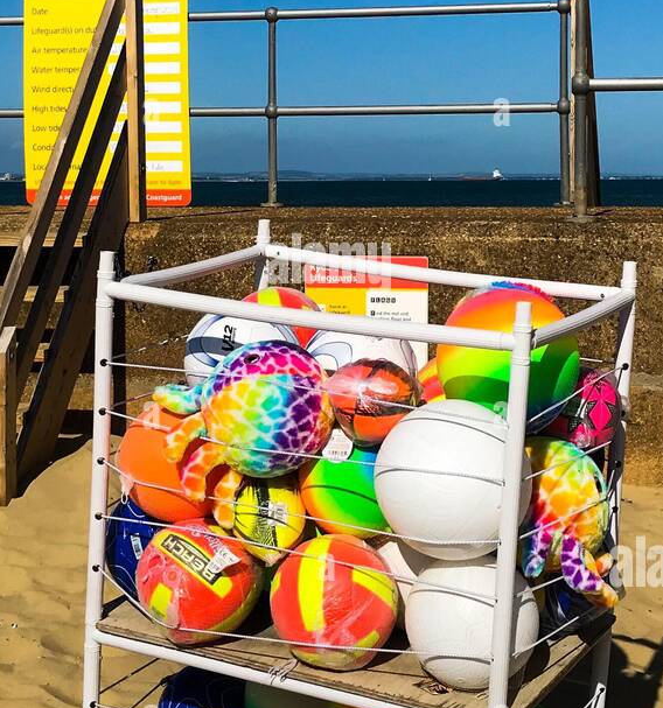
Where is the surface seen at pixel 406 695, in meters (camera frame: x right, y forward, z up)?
(0.15, 2.72, -0.69)

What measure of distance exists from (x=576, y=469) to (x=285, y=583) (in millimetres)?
670

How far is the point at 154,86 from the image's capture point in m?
7.94

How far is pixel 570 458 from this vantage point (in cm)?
292

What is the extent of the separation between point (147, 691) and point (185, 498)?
122 centimetres

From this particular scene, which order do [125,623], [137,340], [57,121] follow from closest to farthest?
[125,623], [137,340], [57,121]

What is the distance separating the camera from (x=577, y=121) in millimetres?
6348

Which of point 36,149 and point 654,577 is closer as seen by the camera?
point 654,577

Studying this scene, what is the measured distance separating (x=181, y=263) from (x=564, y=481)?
410cm

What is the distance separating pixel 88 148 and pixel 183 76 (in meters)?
1.60

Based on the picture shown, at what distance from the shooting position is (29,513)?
5.66 metres

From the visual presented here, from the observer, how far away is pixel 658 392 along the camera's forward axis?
616 centimetres

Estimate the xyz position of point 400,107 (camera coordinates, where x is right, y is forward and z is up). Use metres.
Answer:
(0.38, 7.36, 1.36)

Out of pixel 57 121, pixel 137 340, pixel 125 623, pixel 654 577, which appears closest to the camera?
pixel 125 623

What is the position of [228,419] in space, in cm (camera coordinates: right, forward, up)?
(-22, 289, -14)

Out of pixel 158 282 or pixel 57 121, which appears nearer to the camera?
pixel 158 282

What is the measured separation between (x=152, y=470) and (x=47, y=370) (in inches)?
121

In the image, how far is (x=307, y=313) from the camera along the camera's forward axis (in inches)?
103

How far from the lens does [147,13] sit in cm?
800

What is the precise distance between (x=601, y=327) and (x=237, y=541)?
3.63 meters

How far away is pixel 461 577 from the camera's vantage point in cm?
273

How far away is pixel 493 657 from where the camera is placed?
2.58 metres

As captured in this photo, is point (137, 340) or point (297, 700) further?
point (137, 340)
